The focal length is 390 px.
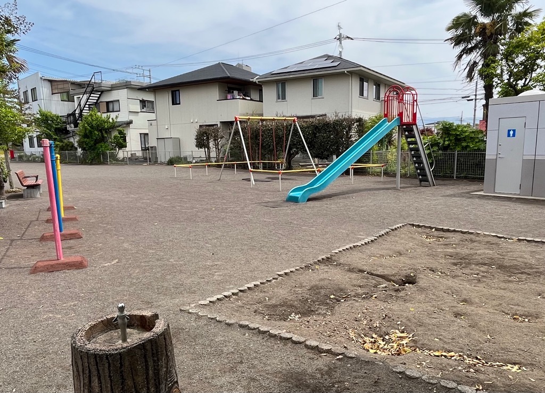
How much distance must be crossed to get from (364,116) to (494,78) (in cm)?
912

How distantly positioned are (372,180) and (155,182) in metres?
9.33

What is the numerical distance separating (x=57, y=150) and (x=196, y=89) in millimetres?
17055

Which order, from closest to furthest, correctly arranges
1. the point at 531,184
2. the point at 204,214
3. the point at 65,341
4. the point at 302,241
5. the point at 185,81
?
the point at 65,341, the point at 302,241, the point at 204,214, the point at 531,184, the point at 185,81

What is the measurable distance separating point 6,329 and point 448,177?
642 inches

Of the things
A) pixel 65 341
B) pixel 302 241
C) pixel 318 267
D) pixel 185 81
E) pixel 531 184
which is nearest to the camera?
pixel 65 341

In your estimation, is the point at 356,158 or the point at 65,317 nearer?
the point at 65,317

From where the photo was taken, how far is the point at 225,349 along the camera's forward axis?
2938mm

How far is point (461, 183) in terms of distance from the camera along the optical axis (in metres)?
14.6

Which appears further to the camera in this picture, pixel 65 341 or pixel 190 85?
pixel 190 85

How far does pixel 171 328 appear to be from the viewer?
3.27 m

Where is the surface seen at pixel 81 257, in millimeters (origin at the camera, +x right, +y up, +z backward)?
(-2597, -824, -5266)

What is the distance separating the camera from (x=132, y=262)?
5.21m

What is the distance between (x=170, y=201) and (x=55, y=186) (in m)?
4.48

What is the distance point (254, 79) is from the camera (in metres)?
25.9

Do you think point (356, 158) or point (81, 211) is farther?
point (356, 158)

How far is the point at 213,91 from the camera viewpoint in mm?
27828

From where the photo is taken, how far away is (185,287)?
4.25 metres

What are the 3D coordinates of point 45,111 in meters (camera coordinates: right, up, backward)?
(-22.42, 8.36, -38.31)

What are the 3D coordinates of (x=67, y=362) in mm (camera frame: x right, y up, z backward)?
(-1471, -1198, -2789)

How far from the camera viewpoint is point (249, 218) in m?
8.25

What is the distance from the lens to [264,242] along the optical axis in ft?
20.4

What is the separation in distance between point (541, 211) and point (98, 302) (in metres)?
8.98
